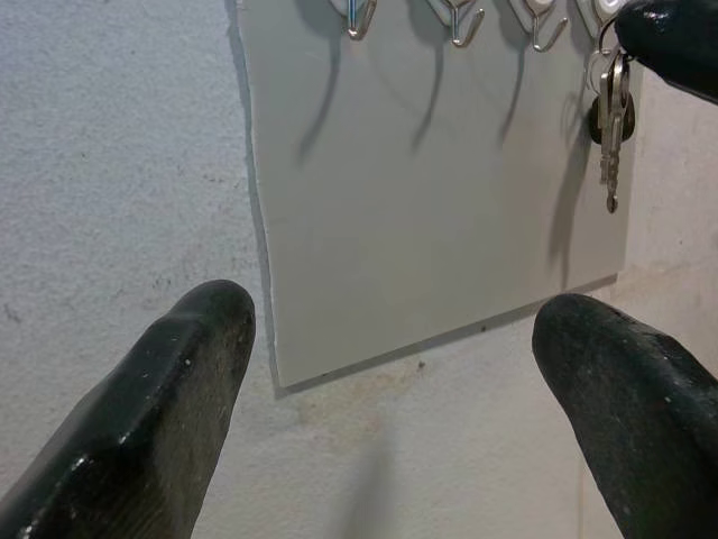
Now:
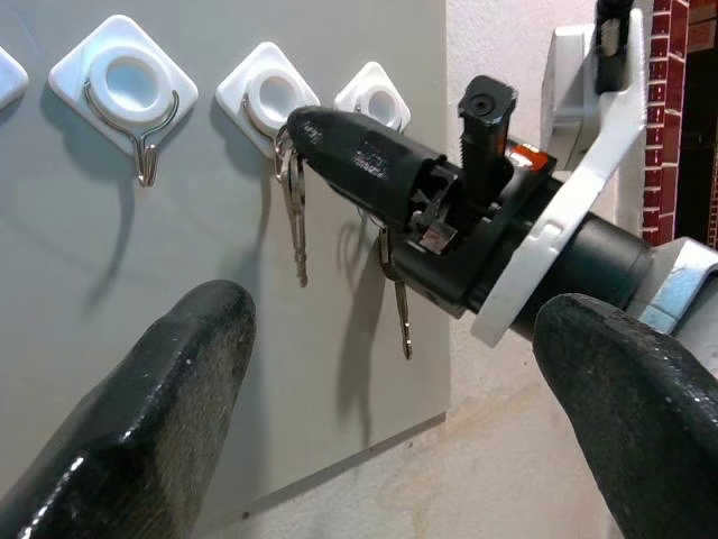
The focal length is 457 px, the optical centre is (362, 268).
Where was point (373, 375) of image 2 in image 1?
[574, 230]
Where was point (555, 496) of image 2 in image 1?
hidden
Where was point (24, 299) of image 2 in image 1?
[380, 133]
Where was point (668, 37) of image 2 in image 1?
out of view
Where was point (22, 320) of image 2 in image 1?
[378, 149]
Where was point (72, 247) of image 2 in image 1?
[407, 96]
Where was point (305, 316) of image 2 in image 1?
[536, 171]
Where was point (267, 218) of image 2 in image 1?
[520, 84]
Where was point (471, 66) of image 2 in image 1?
out of view
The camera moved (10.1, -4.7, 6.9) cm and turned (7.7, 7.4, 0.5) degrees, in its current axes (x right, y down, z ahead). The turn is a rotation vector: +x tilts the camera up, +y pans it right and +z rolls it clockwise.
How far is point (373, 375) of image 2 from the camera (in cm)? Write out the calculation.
Match in image 1: (574, 230)
Lens distortion: small
With the camera's turn undone = (574, 230) rotated by (-7.7, -7.4, -0.5) degrees = (505, 290)
Shift in x = 505 - 373 = 132 px
Pixels from centre = 505 - 362 = 143 px
Depth = (focal length * move right - pixels from centre * move ahead) / shift = (457 * 10.1 - 143 * 6.9) / 132 = (4615.7 - 986.7) / 132 = 3629 / 132 = 27.5 cm
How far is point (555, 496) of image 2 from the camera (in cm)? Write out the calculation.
Match in image 1: hidden, so can't triangulate
Estimated depth: about 43.7 cm
